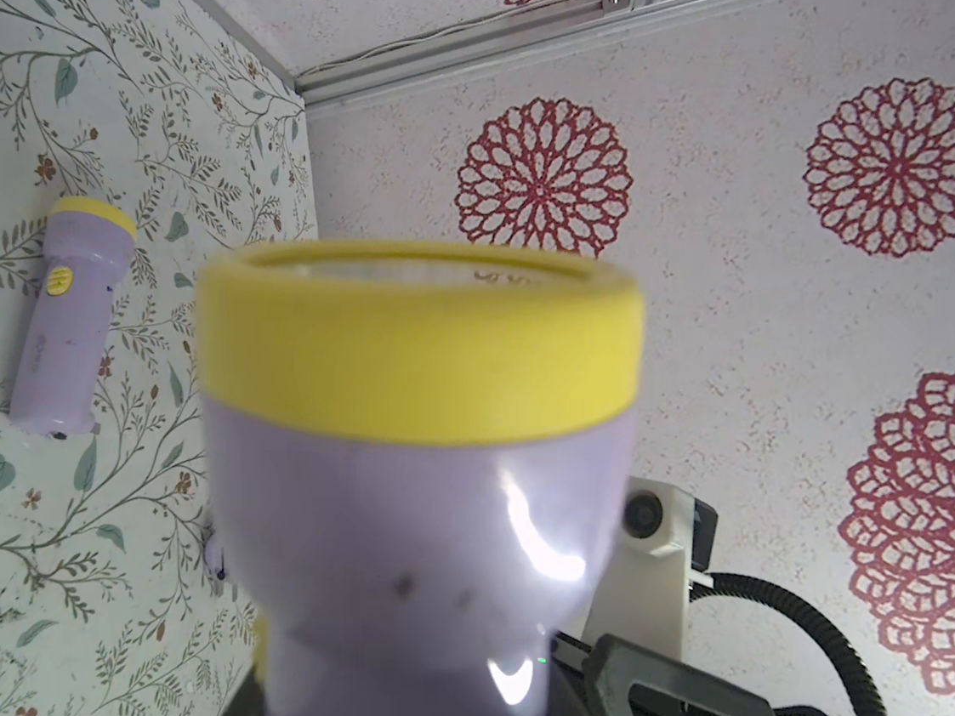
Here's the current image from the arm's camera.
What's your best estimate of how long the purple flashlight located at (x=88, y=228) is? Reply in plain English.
It's about 0.118m long.
